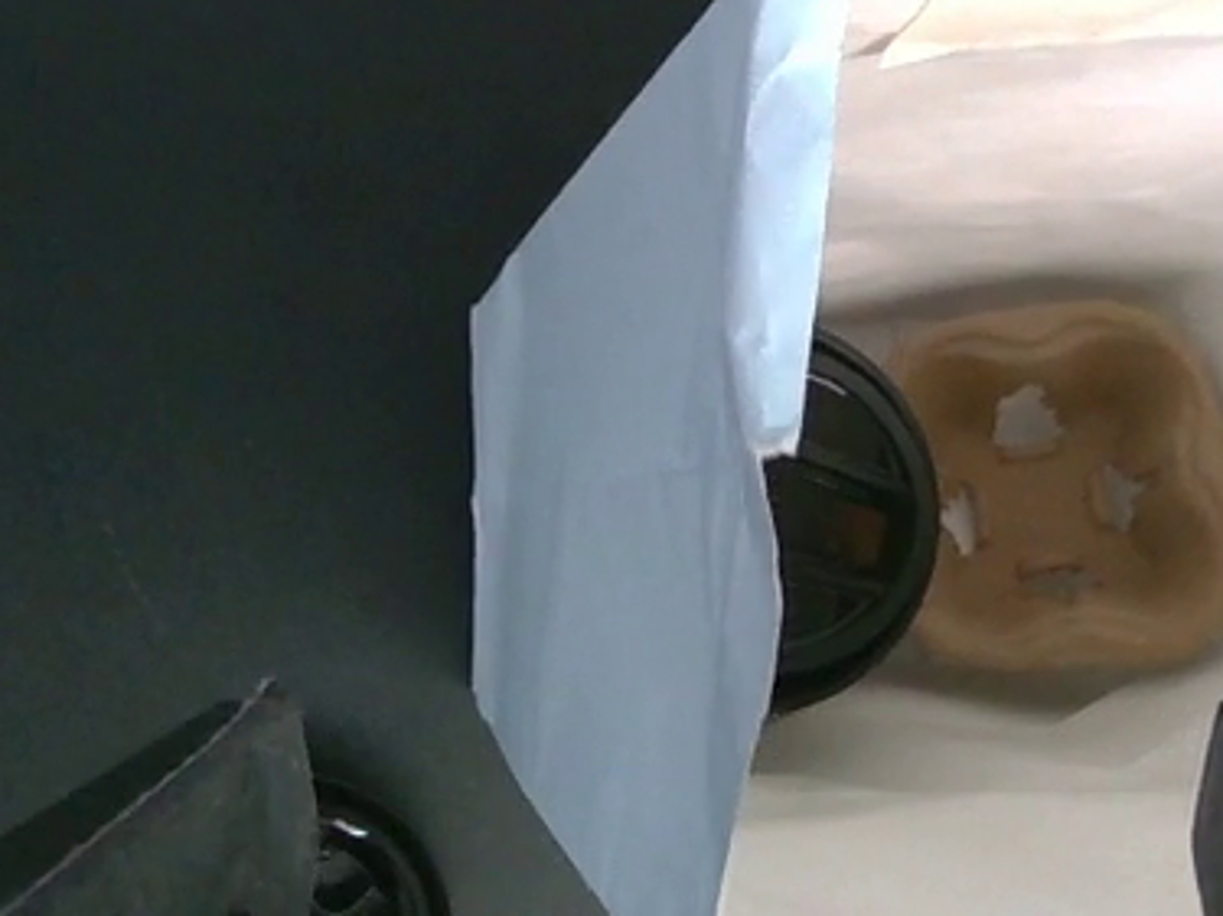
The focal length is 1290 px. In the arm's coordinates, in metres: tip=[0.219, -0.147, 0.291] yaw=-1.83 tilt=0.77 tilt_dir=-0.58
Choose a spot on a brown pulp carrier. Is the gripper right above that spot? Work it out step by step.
Brown pulp carrier: pixel (1074, 487)
Going straight down, the gripper lands at: (592, 739)
Error right in the image ≈ 0.179 m
Error up in the image ≈ 0.068 m
Image right, in the arm's axes = (cos(yaw), sin(yaw)) = (cos(-1.83), sin(-1.83)) = (-0.256, -0.967)
Image up, in the arm's axes = (-sin(yaw), cos(yaw)) = (0.967, -0.256)
Move = error right × image right + error up × image up = 0.179 × (-0.256, -0.967) + 0.068 × (0.967, -0.256) = (0.020, -0.191) m
New position = tip + move = (0.219, -0.147) + (0.020, -0.191) = (0.239, -0.338) m
Length of the move = √(0.020² + (-0.191)²) = 0.192 m
Lined up (within 0.02 m)? 0.192 ≥ 0.02, so no
